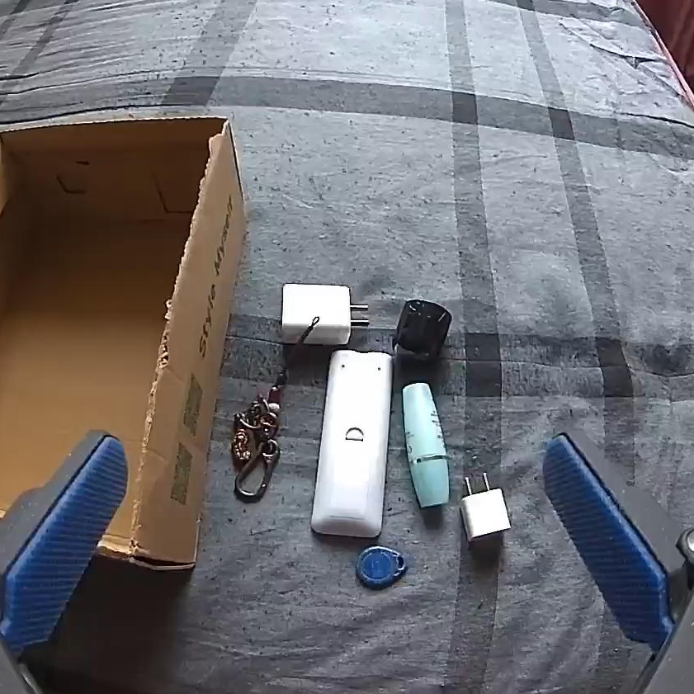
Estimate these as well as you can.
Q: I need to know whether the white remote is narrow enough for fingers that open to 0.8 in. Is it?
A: no
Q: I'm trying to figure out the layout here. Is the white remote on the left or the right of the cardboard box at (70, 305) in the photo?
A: right
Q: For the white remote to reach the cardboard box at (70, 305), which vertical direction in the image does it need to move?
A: up
